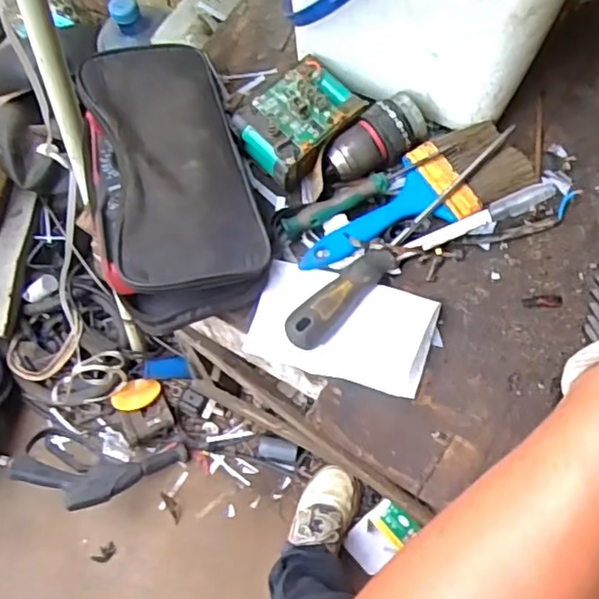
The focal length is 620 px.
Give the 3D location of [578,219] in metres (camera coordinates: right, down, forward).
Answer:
(0.217, -0.062, 0.482)

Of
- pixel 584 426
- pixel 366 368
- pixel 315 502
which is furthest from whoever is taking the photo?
pixel 315 502

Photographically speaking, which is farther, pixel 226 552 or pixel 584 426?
pixel 226 552

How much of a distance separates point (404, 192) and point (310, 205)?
0.242 ft

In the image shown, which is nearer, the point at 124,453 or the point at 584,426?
the point at 584,426

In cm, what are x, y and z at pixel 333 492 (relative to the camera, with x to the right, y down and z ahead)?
(6.1, 35.0, 112.3)

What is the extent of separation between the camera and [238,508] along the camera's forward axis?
116.9cm

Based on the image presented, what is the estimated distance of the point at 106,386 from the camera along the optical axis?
1.154 meters

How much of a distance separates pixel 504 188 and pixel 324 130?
14.6 cm

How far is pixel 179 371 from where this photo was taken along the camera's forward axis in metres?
1.194

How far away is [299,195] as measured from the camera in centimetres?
49.8

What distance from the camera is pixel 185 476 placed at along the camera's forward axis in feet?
3.885

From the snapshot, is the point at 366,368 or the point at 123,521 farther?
the point at 123,521

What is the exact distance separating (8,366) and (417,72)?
0.984 meters

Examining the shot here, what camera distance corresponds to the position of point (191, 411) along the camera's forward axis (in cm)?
117.6

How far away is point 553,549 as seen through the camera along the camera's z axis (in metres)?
0.213

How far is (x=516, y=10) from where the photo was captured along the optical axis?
0.388 metres

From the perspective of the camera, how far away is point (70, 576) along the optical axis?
1.113m

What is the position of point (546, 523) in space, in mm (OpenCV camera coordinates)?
(86, 78, 215)

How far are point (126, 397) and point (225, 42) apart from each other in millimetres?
779

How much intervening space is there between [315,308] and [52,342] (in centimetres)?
89.6

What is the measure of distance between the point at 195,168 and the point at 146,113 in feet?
0.201

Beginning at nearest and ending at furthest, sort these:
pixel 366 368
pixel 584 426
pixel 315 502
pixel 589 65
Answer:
pixel 584 426 < pixel 366 368 < pixel 589 65 < pixel 315 502
